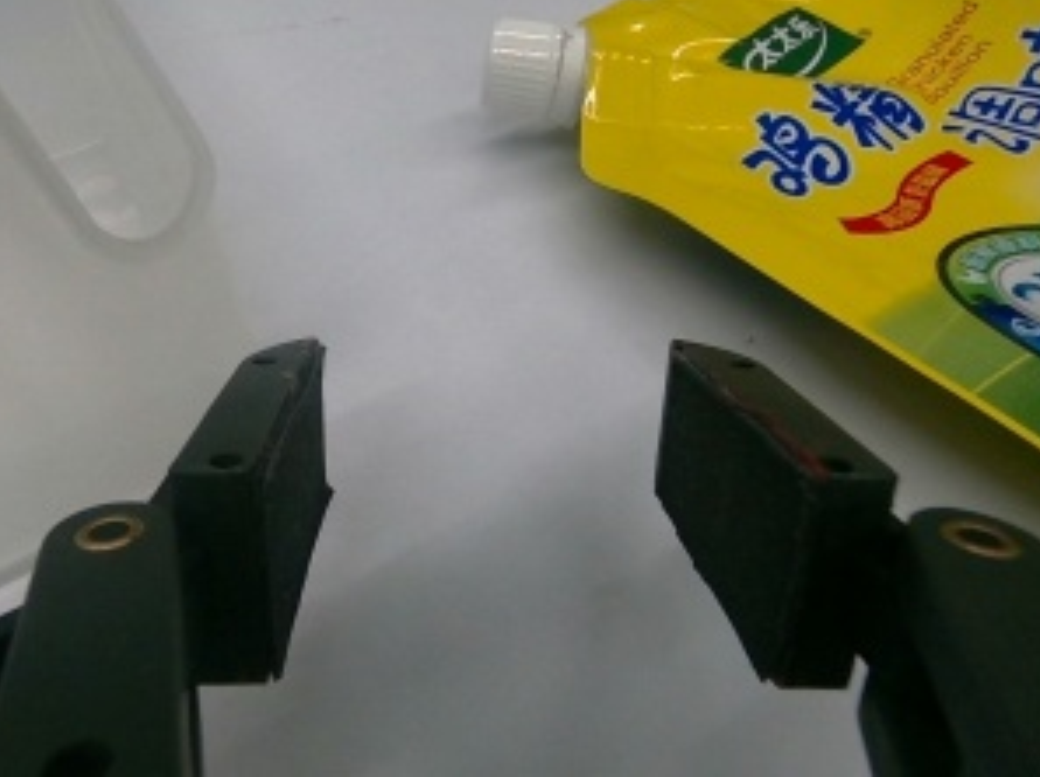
Check whether the width of the white screw cap near column 537, row 57 is under 3.5 cm.
Yes
Depth to the white screw cap near column 537, row 57, please. Measure in cm.
The white screw cap near column 537, row 57 has a depth from the camera of 16.0 cm.
